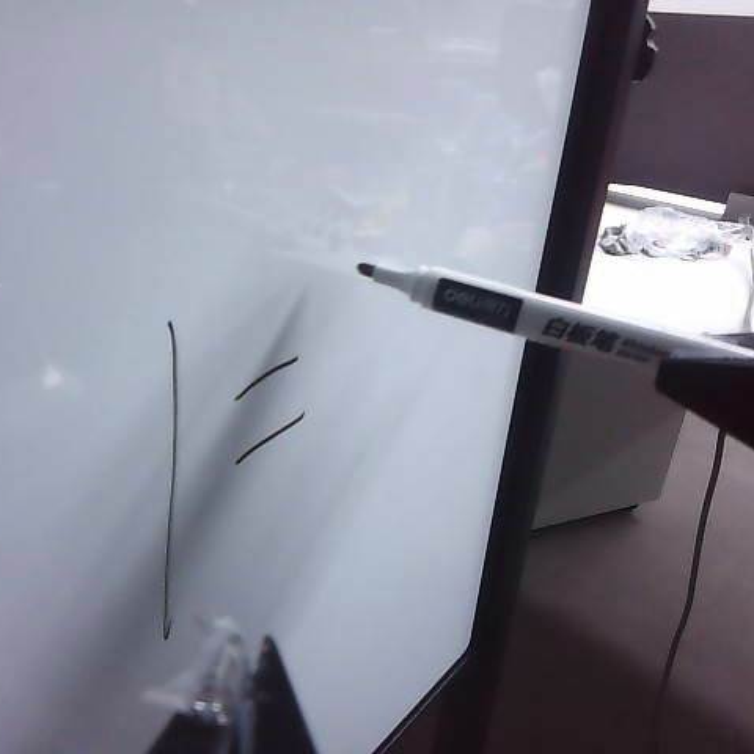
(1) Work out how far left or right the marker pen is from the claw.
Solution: right: 8.1 centimetres
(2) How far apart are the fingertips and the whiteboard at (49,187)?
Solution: 13.1 centimetres
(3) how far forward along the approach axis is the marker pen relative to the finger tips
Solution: 14.2 centimetres
